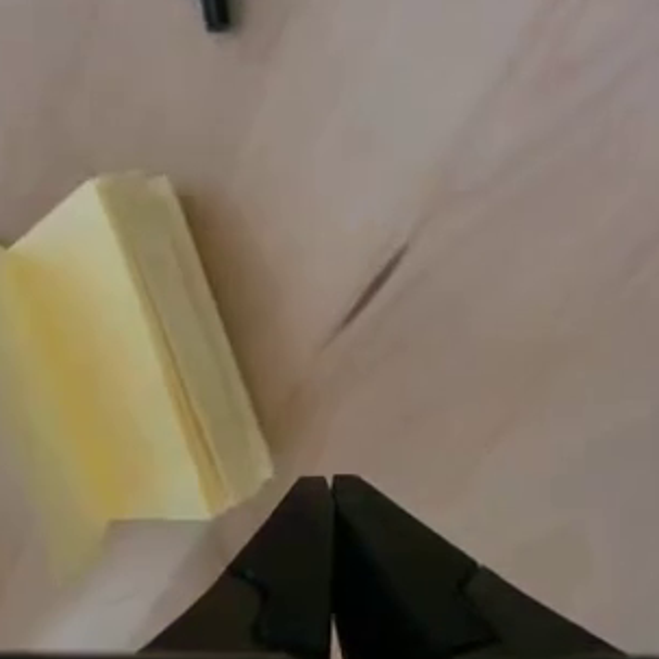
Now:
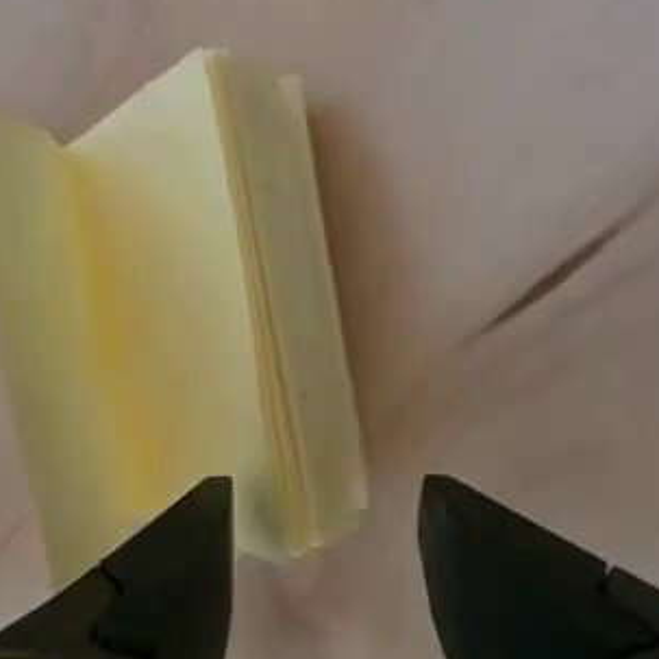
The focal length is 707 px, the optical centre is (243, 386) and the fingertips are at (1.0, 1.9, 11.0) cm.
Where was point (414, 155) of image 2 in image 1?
[263, 216]
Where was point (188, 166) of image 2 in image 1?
[99, 255]
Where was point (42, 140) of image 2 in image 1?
out of view
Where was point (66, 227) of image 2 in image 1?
[20, 311]
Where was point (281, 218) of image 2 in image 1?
[170, 281]
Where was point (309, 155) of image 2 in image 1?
[187, 231]
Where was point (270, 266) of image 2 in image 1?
[167, 316]
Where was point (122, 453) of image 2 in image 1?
[88, 474]
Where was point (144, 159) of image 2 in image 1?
[67, 251]
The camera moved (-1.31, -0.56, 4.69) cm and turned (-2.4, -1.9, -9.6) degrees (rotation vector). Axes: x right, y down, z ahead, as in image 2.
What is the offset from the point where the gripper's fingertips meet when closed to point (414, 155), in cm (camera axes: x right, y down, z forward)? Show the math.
Same point in image 1: (263, 216)
Lens distortion: small
With the camera's turn undone = (263, 216) rotated by (2.4, 1.9, 9.6) degrees = (318, 192)
Parallax in x = 318 − 414 = -96 px
Pixels from centre = 318 − 243 = 75 px
Depth = (focal length × move right − pixels from centre × move ahead) / parallax = (707 × (-1.31) − 75 × 4.69) / (-96) = (-926.17 − 351.75) / (-96) = -1277.92 / (-96) = 13.3 cm
Right of the camera = (x − centre x) × depth / focal length = (414 − 243) × 13.3 / 707 = 3.2 cm
Down from the camera = (y − centre y) × depth / focal length = (155 − 386) × 13.3 / 707 = -4.3 cm
Offset = (right, down, depth) − fingertips = (3.2, -4.3, 13.3) − (1.0, 1.9, 11.0) = (2.2, -6.2, 2.3) cm
Between the fingers? no
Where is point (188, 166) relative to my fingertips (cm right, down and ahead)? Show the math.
Same point in image 1: (99, 255)
Lens distortion: small
With the camera's turn undone = (99, 255) rotated by (2.4, 1.9, 9.6) degrees = (148, 205)
Parallax in x = 148 − 188 = -40 px
Pixels from centre = 148 − 243 = -95 px
Depth = (focal length × move right − pixels from centre × move ahead) / parallax = (707 × (-1.31) − (-95) × 4.69) / (-40) = (-926.17 − (-445.55)) / (-40) = -480.62 / (-40) = 12.0 cm
Right of the camera = (x − centre x) × depth / focal length = (188 − 243) × 12.0 / 707 = -0.9 cm
Down from the camera = (y − centre y) × depth / focal length = (166 − 386) × 12.0 / 707 = -3.7 cm
Offset = (right, down, depth) − fingertips = (-0.9, -3.7, 12.0) − (1.0, 1.9, 11.0) = (-1.9, -5.6, 1.0) cm
Between the fingers? no
